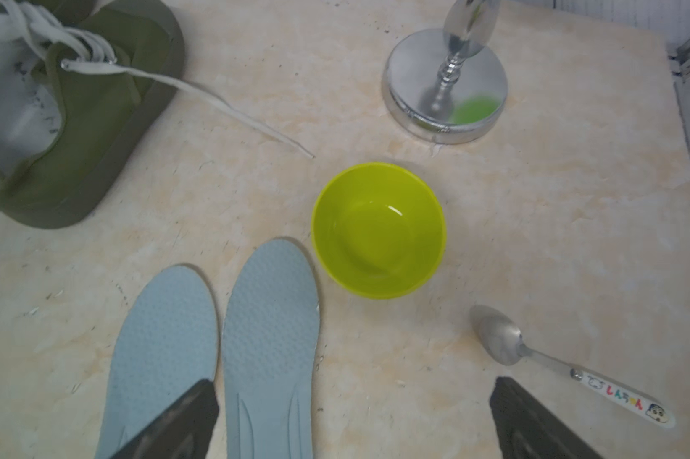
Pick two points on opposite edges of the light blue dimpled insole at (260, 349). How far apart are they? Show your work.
Actual size: about 7.8 cm
Edge pixels: (222, 349), (315, 349)
Size in pixels = 315 - 222 = 93 px
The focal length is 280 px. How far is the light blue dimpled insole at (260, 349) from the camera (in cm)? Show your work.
Distance from the camera = focal length * actual size / size in pixels = 280 * 7.8 / 93 = 23.5 cm
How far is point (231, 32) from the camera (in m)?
0.355
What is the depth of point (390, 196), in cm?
27.5
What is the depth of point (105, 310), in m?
0.246
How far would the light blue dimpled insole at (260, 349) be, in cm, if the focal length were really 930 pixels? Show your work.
Distance from the camera = focal length * actual size / size in pixels = 930 * 7.8 / 93 = 78.0 cm
